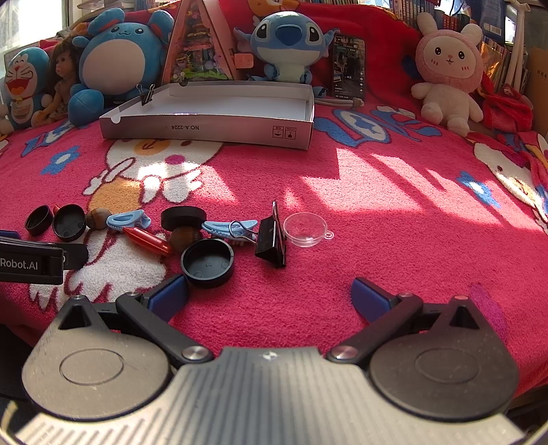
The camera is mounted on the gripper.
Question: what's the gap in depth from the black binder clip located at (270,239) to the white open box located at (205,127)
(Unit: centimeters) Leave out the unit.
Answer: 12.3

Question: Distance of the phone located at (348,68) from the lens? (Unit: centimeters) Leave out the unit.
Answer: 48.0

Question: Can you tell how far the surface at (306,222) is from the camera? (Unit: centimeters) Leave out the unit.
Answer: 19.7

